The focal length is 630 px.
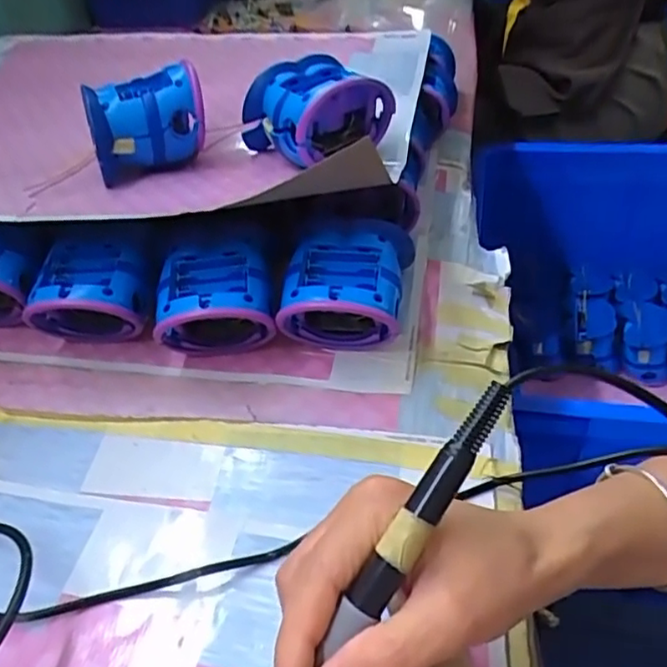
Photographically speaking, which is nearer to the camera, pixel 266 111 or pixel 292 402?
pixel 292 402

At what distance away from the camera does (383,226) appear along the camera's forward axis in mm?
437

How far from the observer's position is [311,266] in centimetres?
43.2

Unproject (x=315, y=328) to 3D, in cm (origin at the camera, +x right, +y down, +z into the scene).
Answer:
(-1.3, -0.4, 44.2)

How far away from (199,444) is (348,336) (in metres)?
0.125

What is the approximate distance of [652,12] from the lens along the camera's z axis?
94.4 centimetres

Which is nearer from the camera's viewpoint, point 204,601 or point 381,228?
point 204,601

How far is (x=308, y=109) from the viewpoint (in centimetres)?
43.3

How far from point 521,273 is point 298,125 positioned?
558 mm

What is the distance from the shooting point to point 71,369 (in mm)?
462

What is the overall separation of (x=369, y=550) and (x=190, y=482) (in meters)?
0.178

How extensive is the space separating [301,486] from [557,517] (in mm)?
153

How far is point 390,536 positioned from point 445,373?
8.65 inches

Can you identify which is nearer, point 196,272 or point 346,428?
point 346,428

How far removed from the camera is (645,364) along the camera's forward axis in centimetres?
84.1

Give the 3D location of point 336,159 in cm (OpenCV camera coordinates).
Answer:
(0.2, -10.2, 37.1)

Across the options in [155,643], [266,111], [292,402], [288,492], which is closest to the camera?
[155,643]

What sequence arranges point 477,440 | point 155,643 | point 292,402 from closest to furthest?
point 477,440
point 155,643
point 292,402

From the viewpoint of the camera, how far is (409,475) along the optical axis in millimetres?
373

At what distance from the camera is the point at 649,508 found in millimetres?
278

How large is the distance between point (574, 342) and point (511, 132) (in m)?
0.339

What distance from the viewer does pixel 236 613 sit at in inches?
12.60

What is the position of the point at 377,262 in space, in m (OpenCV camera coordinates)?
(0.030, -0.049, 0.432)
